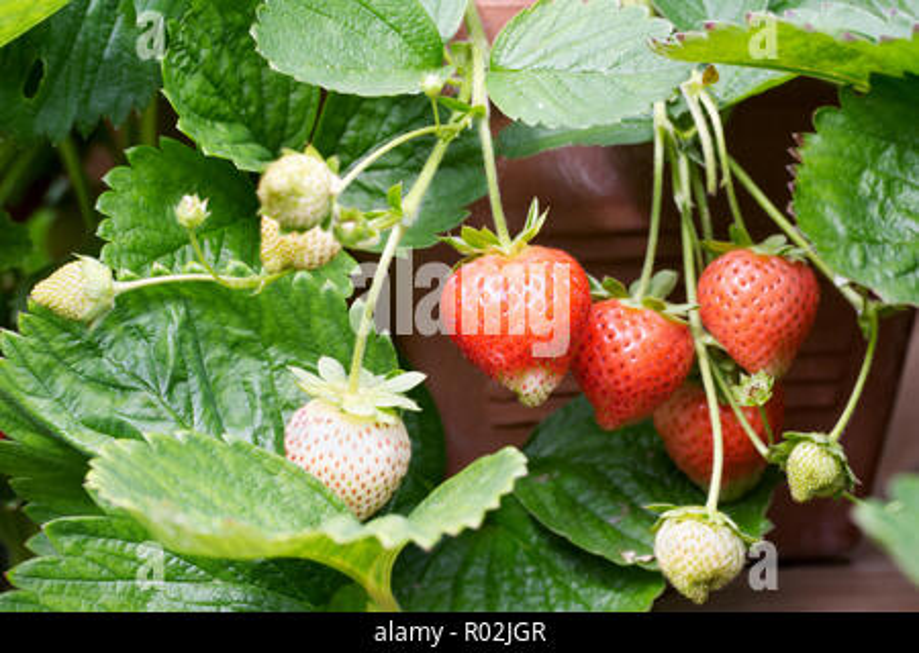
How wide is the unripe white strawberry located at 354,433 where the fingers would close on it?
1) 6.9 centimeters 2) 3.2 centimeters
2) 3.2 centimeters
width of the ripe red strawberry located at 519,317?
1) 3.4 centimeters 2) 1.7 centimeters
1) 3.4 centimeters
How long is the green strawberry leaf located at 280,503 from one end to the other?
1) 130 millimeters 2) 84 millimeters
2) 84 millimeters
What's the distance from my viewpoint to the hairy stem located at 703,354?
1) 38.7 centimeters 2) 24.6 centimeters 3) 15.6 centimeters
1) 38.7 centimeters
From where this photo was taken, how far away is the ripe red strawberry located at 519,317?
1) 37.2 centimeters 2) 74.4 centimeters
1) 37.2 centimeters
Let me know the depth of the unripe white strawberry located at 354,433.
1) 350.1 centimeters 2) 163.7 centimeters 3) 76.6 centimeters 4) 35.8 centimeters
4) 35.8 centimeters
